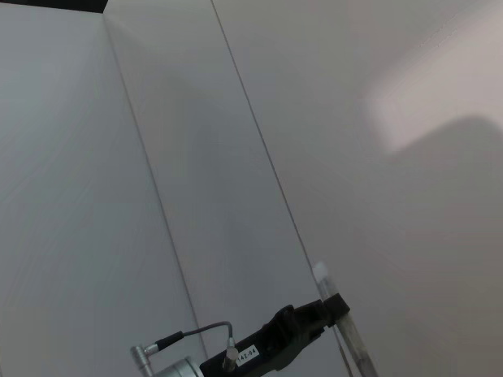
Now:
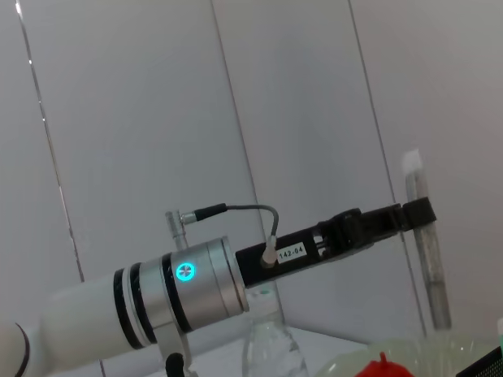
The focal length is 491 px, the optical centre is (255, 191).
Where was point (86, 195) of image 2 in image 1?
[26, 371]
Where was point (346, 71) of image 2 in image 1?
[278, 224]
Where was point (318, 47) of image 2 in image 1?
[251, 204]
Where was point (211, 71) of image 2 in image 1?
[153, 229]
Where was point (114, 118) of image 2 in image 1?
[56, 286]
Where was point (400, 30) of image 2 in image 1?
[318, 188]
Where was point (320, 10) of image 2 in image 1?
[249, 173]
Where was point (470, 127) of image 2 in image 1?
[391, 268]
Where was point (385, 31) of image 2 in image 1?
[306, 189]
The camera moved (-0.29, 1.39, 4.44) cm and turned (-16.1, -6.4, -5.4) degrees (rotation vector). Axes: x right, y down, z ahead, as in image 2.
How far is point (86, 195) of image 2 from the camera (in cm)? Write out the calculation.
In image 1: (26, 371)
Lens distortion: small
Corrected for the turn = (26, 371) rotated by (16.1, 6.4, 5.4) degrees = (92, 204)
Disparity in y = 204 - 195 = 9 px, too small to triangulate
Estimated depth ~ 86.3 cm
